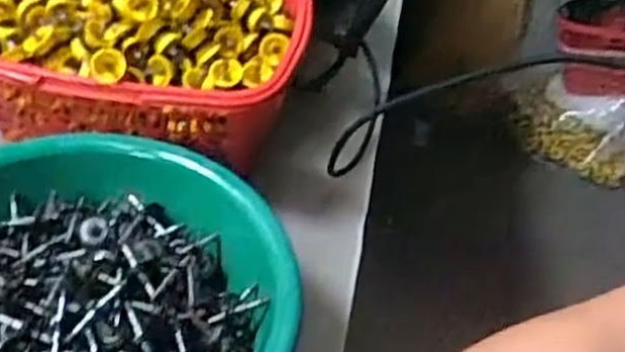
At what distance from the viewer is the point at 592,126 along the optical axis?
1.520m

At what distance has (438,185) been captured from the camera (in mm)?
1590

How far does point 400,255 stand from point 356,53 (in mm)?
969

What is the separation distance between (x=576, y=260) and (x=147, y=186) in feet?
4.161

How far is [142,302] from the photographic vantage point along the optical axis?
499 mm

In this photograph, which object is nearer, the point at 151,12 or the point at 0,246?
the point at 0,246

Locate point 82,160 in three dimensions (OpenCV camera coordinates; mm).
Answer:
(-163, -11, 564)

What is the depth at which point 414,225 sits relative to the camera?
5.336 feet

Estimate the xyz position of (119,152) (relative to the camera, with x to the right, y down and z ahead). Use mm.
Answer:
(-137, -17, 566)

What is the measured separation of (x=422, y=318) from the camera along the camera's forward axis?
5.564ft

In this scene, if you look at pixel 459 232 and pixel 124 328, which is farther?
pixel 459 232

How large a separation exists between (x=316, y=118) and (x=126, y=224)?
25.2cm

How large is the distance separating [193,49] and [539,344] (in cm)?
35.2

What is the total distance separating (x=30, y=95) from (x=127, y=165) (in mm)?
101

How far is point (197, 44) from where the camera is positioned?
24.61 inches

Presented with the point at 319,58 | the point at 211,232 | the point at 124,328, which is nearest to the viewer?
the point at 124,328

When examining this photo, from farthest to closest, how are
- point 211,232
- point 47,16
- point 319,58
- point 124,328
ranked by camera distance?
1. point 319,58
2. point 47,16
3. point 211,232
4. point 124,328

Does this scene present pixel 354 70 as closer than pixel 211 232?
No

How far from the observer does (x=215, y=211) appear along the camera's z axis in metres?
0.558

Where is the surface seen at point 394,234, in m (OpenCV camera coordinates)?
(0.166, 0.120, 1.646)

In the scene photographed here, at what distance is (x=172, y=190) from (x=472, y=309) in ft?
4.054

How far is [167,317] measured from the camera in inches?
19.68

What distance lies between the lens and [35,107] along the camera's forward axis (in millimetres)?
610
